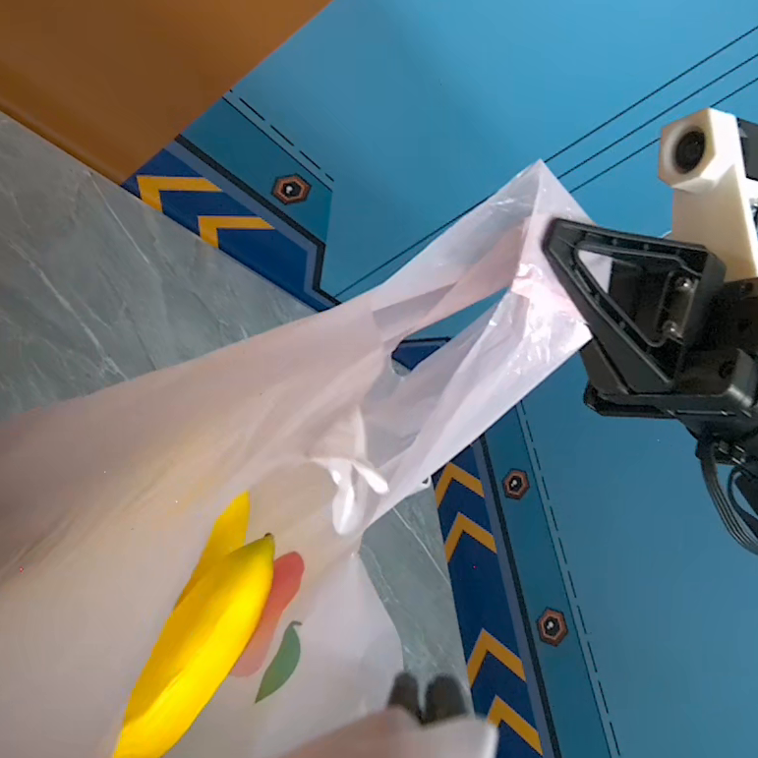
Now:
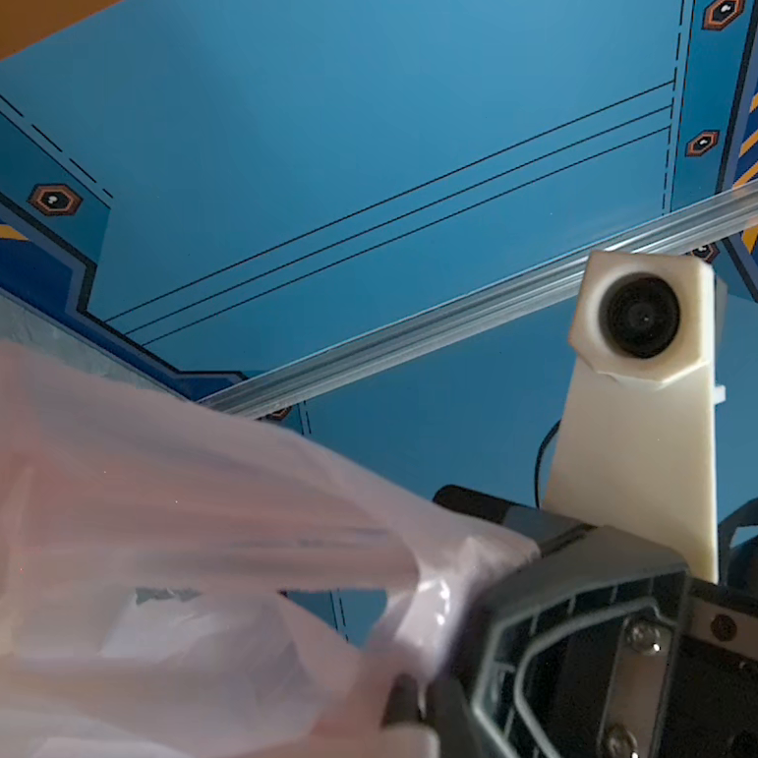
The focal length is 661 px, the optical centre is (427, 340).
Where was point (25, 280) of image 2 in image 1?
[273, 265]
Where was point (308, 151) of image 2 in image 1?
[492, 110]
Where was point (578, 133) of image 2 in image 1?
out of view
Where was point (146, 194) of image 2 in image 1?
[360, 173]
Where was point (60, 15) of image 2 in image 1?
[287, 26]
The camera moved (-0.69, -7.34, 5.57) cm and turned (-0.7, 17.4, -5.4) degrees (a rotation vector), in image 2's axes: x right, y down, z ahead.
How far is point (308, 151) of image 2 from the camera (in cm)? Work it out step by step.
In image 1: (492, 110)
Lens distortion: small, but non-square pixels can throw off triangulation
Depth ~ 67.6 cm
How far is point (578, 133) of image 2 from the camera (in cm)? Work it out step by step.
In image 1: out of view, so can't triangulate
Depth ~ 75.9 cm
